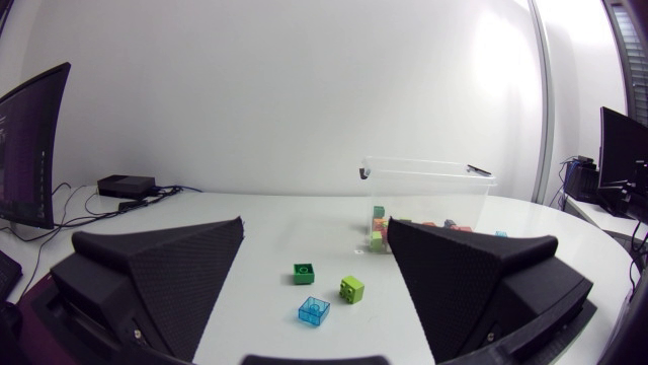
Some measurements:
The surface at (286,60) sits 73 cm from the camera.
The dark green brick at (303,273) sits 34 cm from the camera.
The surface at (382,231) sits 43 cm from the camera.
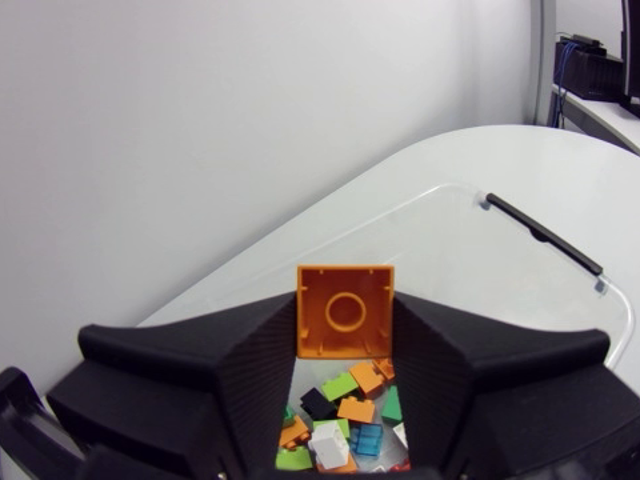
The orange duplo brick at (346,310) sits 10 cm from the camera.
The container at (556,288) sits 16 cm from the camera.
The surface at (506,236) sits 19 cm from the camera.
